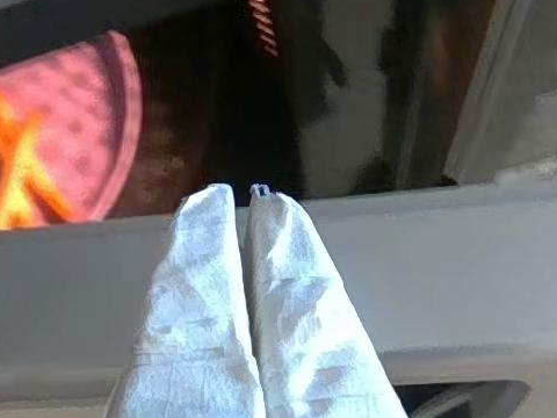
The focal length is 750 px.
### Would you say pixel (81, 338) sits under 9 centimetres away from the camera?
No

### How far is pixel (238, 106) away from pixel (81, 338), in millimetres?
~284 millimetres

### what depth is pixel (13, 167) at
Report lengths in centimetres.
~39.7 centimetres

